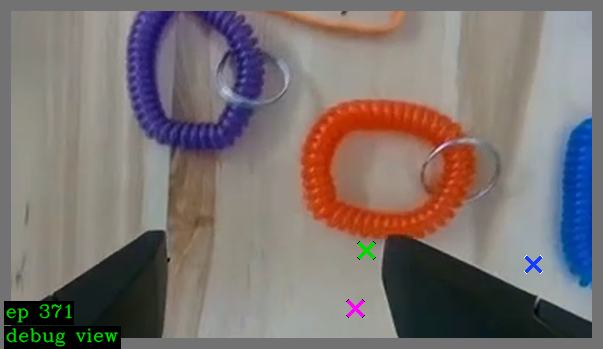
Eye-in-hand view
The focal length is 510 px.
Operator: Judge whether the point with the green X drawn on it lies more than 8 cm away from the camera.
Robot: yes
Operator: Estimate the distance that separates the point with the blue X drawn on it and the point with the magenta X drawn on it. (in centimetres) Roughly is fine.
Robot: about 6 cm
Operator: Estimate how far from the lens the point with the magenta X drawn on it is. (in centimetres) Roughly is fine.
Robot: about 17 cm
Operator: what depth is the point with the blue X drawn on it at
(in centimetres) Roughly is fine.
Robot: about 19 cm
